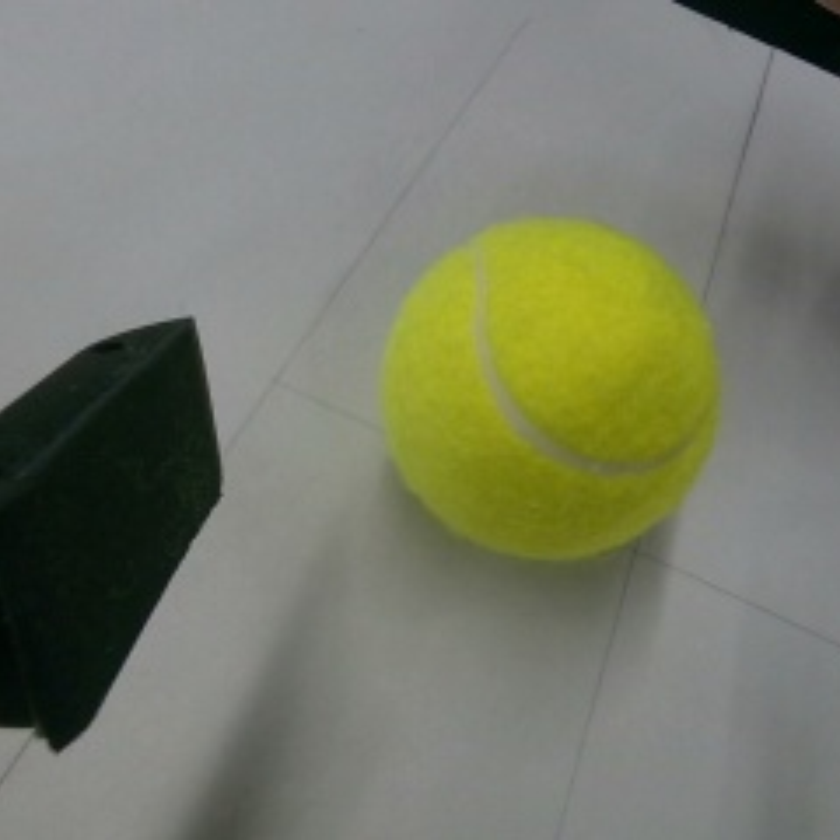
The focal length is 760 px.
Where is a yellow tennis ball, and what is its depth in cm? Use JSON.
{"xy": [551, 365], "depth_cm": 12.1}
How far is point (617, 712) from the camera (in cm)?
15.7
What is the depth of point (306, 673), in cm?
14.4
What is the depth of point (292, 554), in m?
0.155
